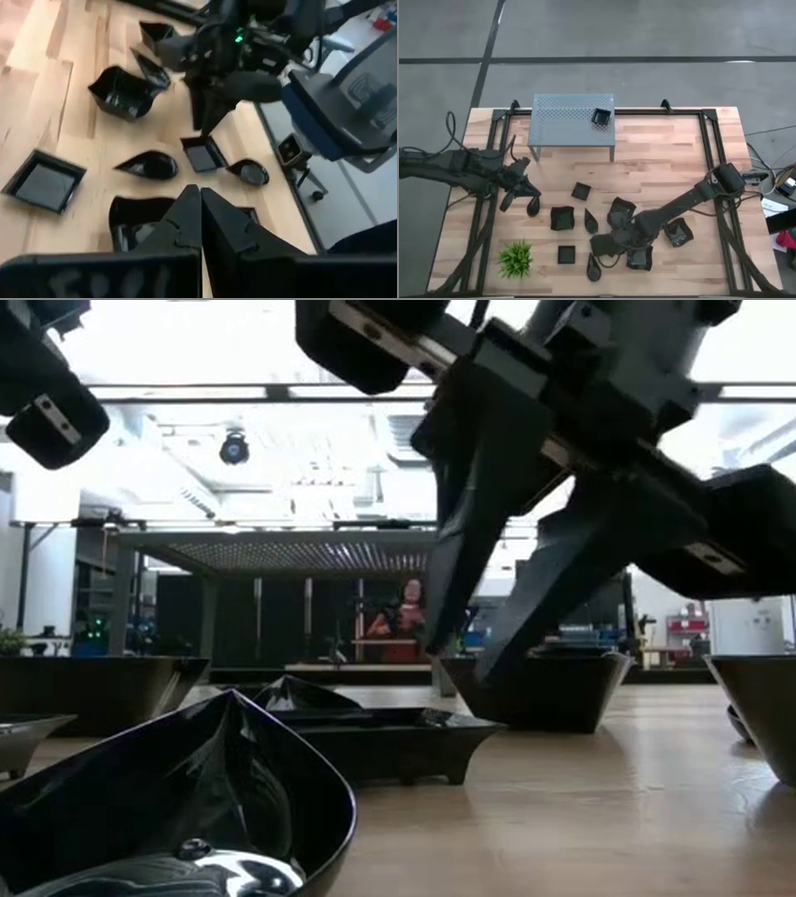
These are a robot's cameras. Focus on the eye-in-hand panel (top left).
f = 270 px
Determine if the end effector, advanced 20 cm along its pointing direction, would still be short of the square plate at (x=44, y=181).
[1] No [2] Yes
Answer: [1]
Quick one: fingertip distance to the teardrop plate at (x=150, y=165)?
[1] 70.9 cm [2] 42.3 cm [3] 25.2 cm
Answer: [3]
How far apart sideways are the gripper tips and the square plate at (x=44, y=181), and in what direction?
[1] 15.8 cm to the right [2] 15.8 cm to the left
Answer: [2]
